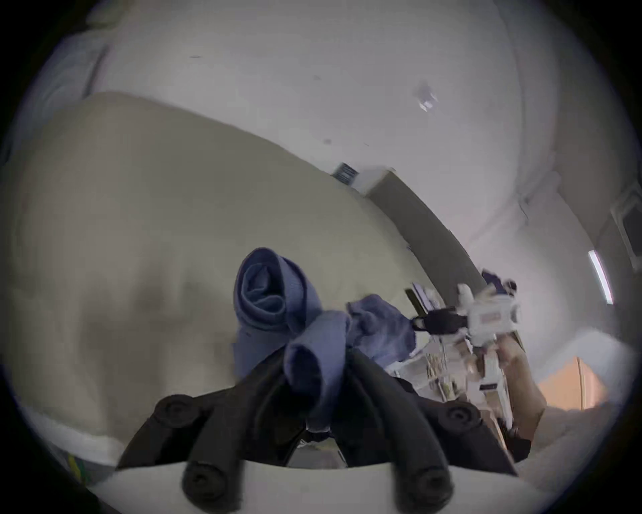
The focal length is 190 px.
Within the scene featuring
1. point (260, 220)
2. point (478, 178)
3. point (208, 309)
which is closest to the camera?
point (208, 309)

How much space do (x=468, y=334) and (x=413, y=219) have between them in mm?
1063

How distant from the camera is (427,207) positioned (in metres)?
1.125

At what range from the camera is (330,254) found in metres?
0.548

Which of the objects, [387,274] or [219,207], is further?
[387,274]

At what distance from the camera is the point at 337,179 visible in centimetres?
138.1

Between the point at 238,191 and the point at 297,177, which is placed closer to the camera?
the point at 238,191

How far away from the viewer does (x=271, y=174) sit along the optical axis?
65.6 centimetres

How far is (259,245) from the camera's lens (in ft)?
1.267

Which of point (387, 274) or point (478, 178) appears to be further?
point (478, 178)

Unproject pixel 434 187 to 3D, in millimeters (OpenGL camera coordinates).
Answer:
(1274, 789, -1802)

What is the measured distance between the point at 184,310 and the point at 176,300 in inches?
0.69

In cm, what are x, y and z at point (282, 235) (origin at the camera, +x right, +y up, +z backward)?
(-9.6, 5.6, -45.6)

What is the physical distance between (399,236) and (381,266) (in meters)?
0.526

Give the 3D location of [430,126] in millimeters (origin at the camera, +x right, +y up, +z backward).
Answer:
(914, 1101, -1166)

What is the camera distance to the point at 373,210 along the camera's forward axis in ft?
4.203

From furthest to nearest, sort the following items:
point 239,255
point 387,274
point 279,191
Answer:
point 387,274 → point 279,191 → point 239,255

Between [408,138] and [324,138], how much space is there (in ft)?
2.366

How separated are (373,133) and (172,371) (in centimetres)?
152.1

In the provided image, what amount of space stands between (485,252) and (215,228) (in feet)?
15.281

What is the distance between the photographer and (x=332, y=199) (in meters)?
0.905

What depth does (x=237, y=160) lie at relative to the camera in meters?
0.563

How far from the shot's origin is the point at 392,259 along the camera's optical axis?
877 mm
